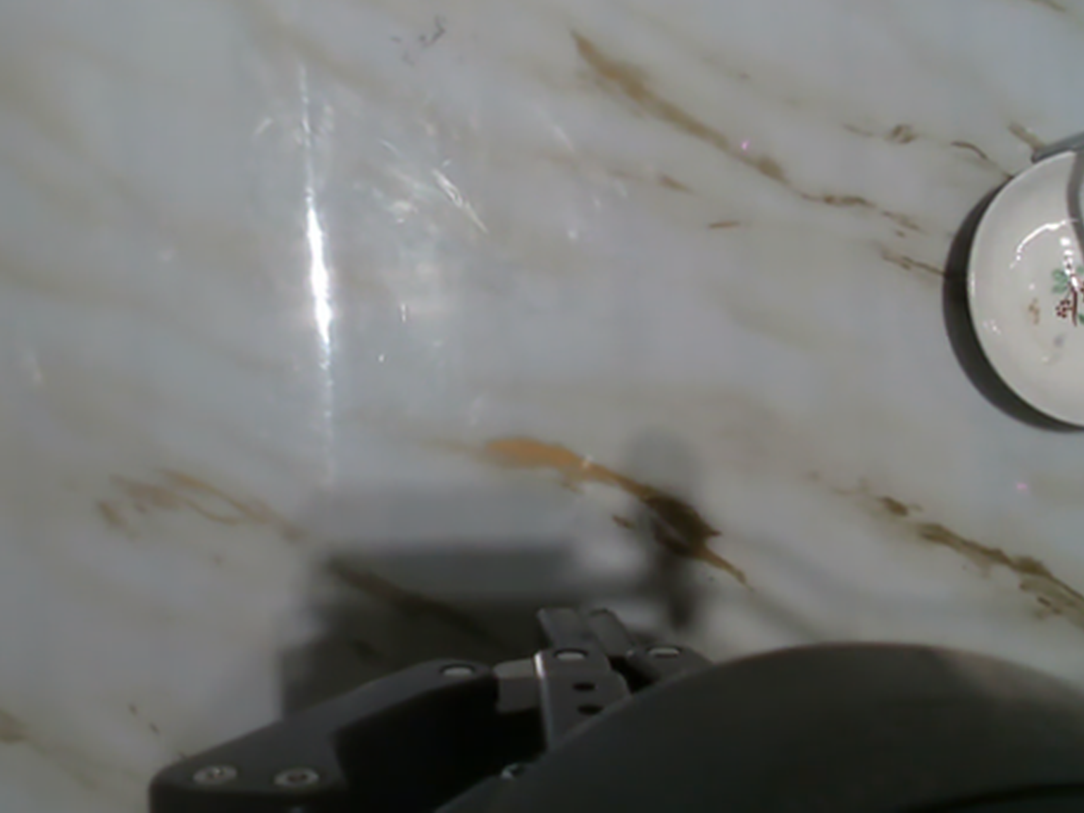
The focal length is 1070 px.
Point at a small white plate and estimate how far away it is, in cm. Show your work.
Location: (1037, 323)
Endpoints: (1008, 186), (1075, 425)
Apparent size = sqrt((1075 - 1008)^2 + (425 - 186)^2) = 248 px
True size ≈ 9.2 cm
Depth = focal length * true size / apparent size = 1070 * 9.2 / 248 = 39.7 cm
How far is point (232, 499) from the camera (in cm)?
40.1
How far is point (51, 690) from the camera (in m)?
0.398
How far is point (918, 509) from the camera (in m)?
0.412
